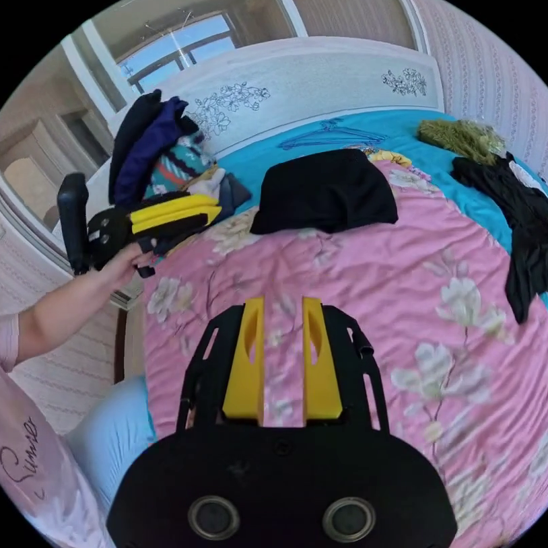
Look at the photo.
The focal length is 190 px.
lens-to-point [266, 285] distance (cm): 40
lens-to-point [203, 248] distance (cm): 54
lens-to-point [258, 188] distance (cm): 67
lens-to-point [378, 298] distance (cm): 31
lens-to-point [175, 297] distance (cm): 47
